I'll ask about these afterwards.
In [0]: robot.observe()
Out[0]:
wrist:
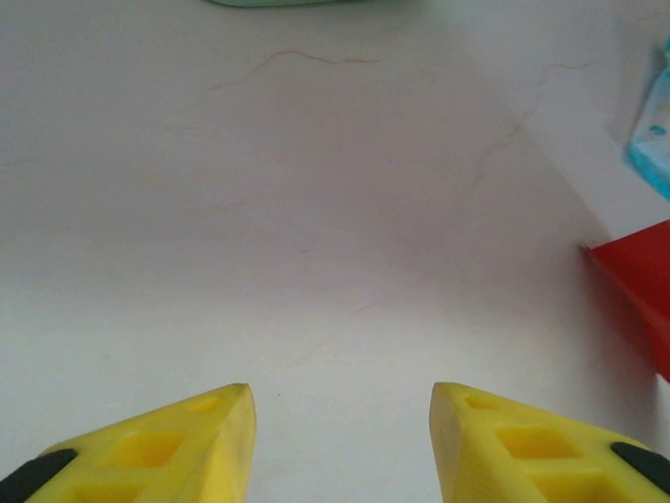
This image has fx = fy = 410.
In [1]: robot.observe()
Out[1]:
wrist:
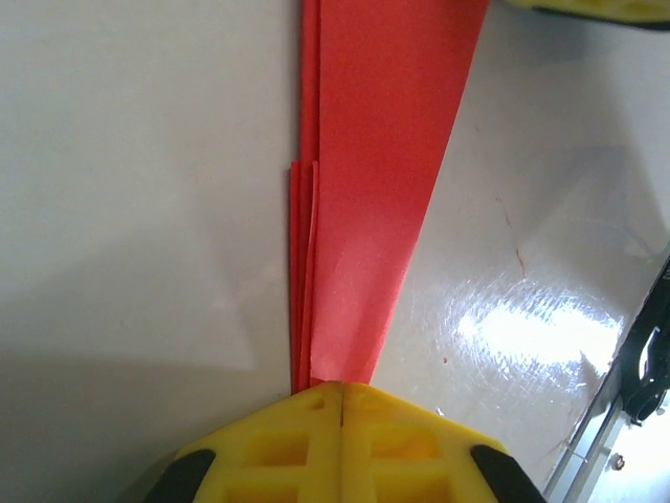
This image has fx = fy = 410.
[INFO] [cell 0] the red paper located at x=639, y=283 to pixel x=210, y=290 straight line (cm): 27.8
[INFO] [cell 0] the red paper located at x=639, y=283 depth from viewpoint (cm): 27.7
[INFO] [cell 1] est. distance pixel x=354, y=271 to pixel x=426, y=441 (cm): 3.7
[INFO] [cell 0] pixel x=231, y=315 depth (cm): 20.9
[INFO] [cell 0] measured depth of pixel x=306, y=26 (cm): 27.0
